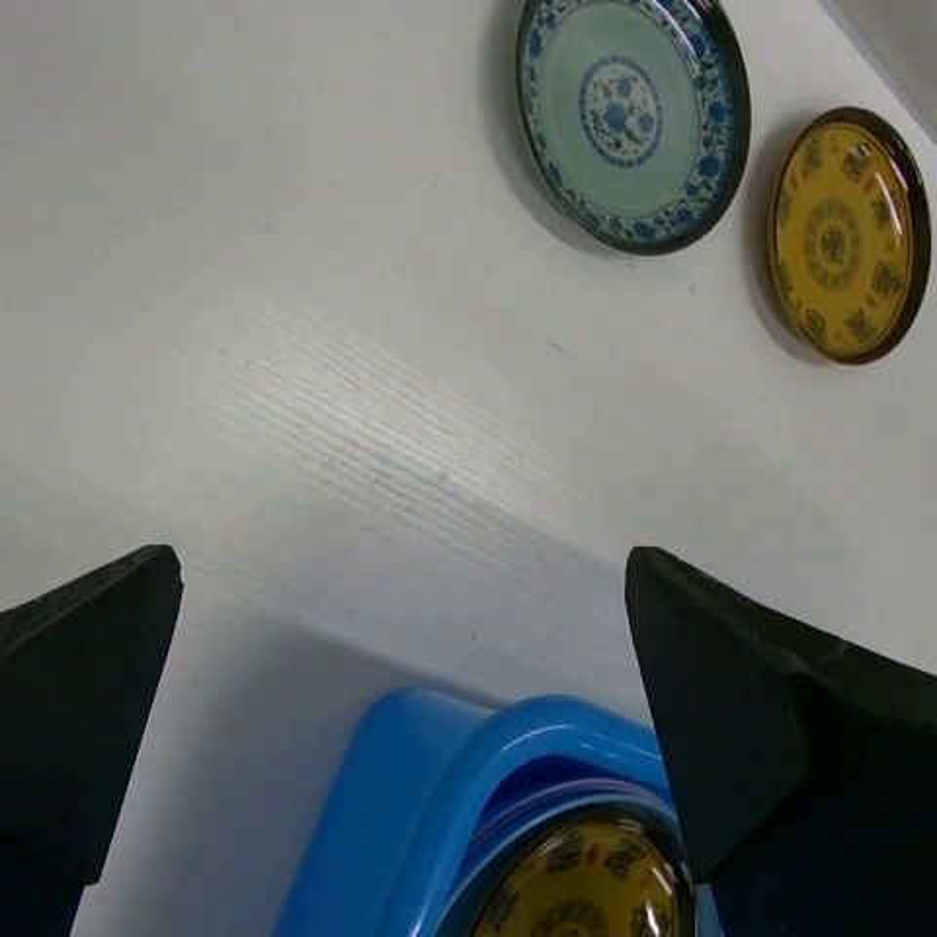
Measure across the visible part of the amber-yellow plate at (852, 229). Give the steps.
Physical size ≈ 14.9 cm
Edge pixels: (850, 108), (850, 362)
Apparent size = 362 − 108 = 254 px
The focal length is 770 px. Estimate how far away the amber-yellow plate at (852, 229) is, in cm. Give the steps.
Depth = focal length × physical size / apparent size = 770 × 14.9 / 254 = 45.2 cm
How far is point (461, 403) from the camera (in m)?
0.35
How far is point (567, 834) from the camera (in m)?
0.36
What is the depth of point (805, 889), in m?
0.08
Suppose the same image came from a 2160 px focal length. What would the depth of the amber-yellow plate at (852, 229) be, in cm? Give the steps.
Depth = focal length × physical size / apparent size = 2160 × 14.9 / 254 = 126.7 cm
